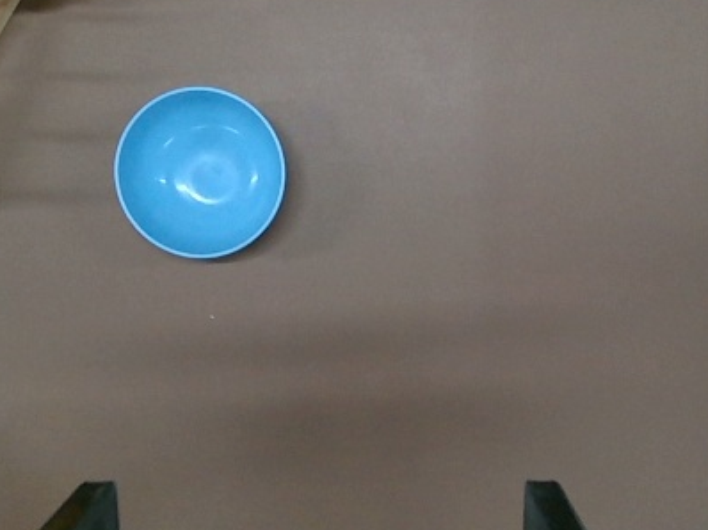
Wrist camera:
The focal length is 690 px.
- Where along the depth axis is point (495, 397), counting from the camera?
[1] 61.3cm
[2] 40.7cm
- 1
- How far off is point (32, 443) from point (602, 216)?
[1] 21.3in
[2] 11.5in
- 1
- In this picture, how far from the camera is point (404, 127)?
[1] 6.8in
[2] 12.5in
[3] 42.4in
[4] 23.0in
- 4
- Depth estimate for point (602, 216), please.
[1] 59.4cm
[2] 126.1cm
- 1
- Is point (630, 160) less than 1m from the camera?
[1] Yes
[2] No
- 1
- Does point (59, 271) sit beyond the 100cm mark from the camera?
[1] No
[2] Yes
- 1
